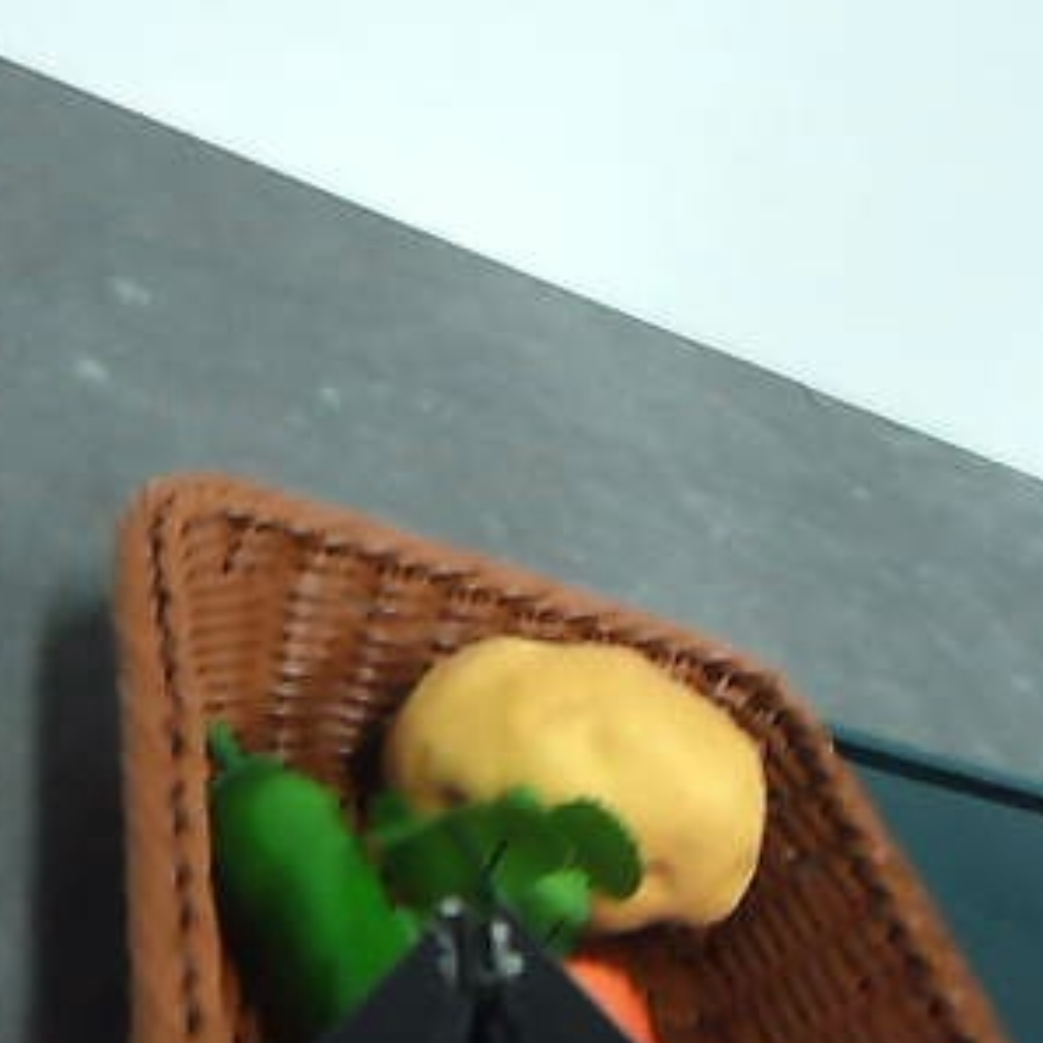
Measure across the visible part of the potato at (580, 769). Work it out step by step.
True size ≈ 9.0 cm
Endpoints: (431, 667), (749, 884)
Apparent size = √((749 − 431)² + (884 − 667)²) = 385 px
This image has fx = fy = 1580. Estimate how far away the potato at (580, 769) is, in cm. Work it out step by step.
Depth = focal length × true size ÷ apparent size = 1580 × 9.0 ÷ 385 = 36.9 cm
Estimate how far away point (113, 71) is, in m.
0.724
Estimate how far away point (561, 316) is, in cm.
80.3
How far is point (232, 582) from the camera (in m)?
0.367
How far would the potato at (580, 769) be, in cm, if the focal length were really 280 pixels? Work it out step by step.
Depth = focal length × true size ÷ apparent size = 280 × 9.0 ÷ 385 = 6.5 cm
